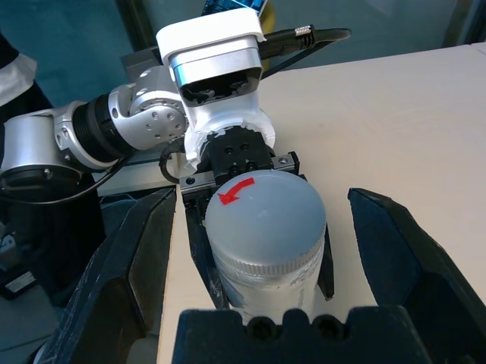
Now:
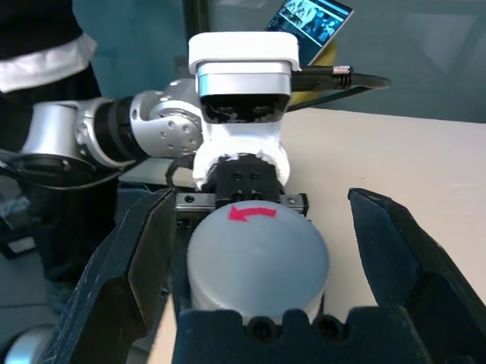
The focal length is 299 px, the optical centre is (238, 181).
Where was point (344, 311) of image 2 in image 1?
[346, 256]
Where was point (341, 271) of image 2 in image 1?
[336, 223]
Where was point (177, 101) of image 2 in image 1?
[154, 92]
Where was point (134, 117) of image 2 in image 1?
[114, 116]
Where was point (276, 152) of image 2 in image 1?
[259, 119]
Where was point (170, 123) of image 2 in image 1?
[153, 114]
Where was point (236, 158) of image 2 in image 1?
[223, 132]
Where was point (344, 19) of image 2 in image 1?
out of view
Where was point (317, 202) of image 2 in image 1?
[301, 166]
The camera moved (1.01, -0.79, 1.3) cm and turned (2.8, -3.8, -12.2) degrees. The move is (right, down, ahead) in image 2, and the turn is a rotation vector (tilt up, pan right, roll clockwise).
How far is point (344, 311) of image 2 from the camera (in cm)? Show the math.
Same point in image 1: (346, 256)
Lens distortion: small
Without the rotation = (346, 256) rotated by (-2.8, 3.8, 12.2) degrees = (350, 298)
Shift in y = 298 - 311 = -13 px
Pixels from centre = 298 - 181 = 117 px
Depth = (focal length * move down - pixels from centre * move ahead) / shift = (299 * (-0.79) - 117 * 1.3) / (-13) = (-236.21 - 152.1) / (-13) = -388.31 / (-13) = 29.9 cm
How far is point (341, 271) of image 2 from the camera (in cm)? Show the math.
Same point in image 1: (336, 223)
Lens distortion: small
Without the rotation = (336, 223) rotated by (-2.8, 3.8, 12.2) degrees = (346, 262)
Shift in y = 262 - 271 = -9 px, too small to triangulate
Depth by eye ~ 32.8 cm
